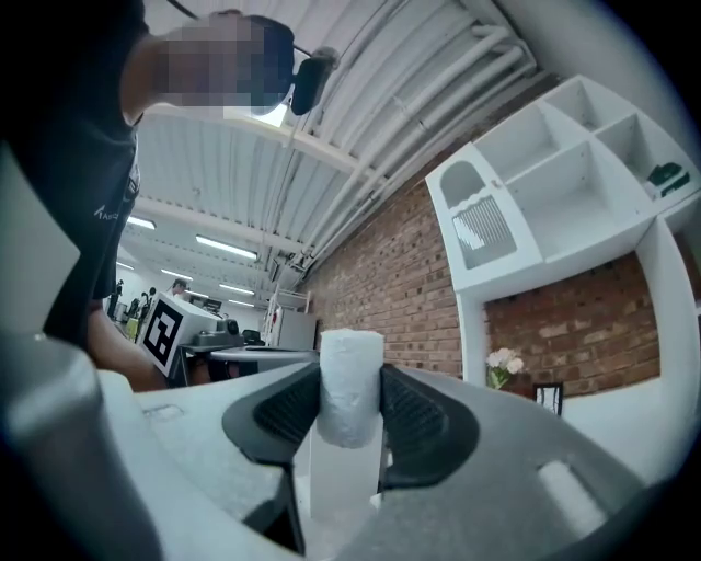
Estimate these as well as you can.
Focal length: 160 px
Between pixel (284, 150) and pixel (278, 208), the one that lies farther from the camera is pixel (278, 208).
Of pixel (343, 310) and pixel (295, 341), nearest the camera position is pixel (343, 310).
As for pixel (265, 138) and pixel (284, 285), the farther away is pixel (284, 285).
